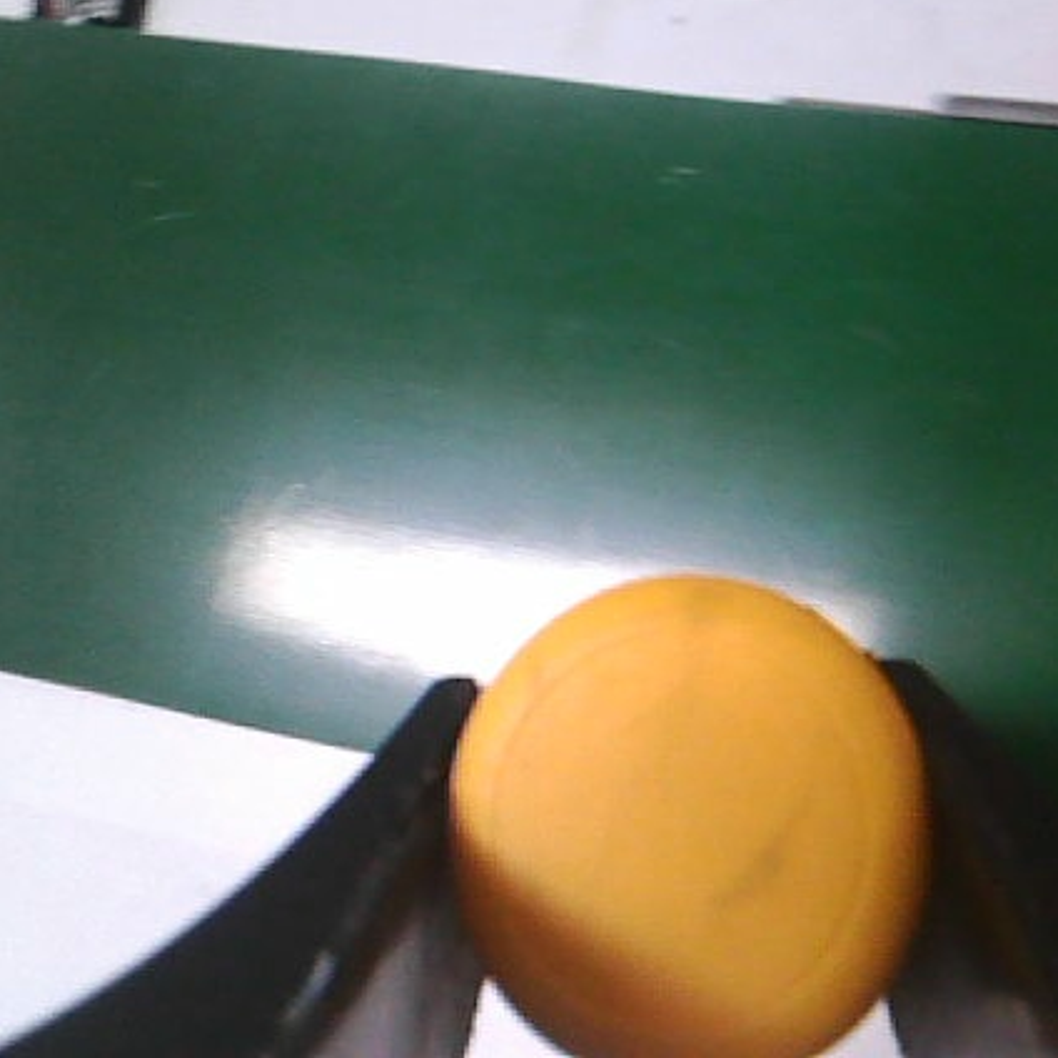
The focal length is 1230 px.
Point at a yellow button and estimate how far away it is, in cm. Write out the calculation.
Position in the image: (692, 832)
Edge pixels: (455, 817), (924, 817)
Size in the image = 924 - 455 = 469 px
Physical size ≈ 3.4 cm
Distance from the camera = focal length · physical size / size in the image = 1230 · 3.4 / 469 = 8.9 cm
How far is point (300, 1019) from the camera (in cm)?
6.4
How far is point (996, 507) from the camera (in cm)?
23.1
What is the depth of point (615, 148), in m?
0.262
